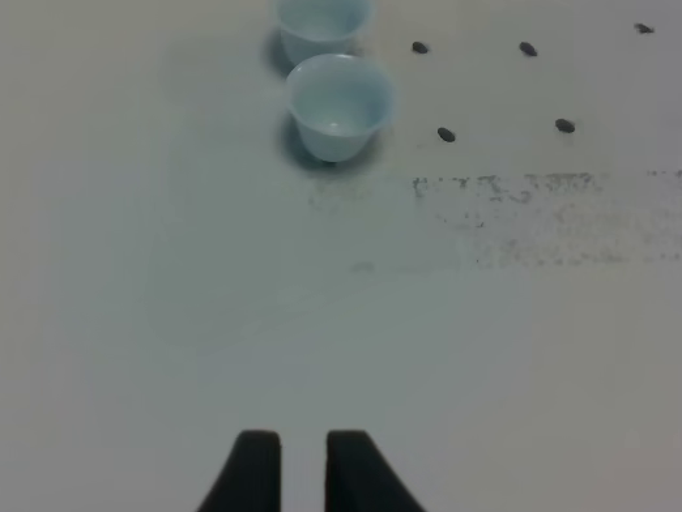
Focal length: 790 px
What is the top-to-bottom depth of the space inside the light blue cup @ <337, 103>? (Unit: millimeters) 31 millimeters
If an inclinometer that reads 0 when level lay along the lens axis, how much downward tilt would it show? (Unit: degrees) 55°
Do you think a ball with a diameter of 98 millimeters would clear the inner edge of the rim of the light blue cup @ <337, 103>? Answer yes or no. no
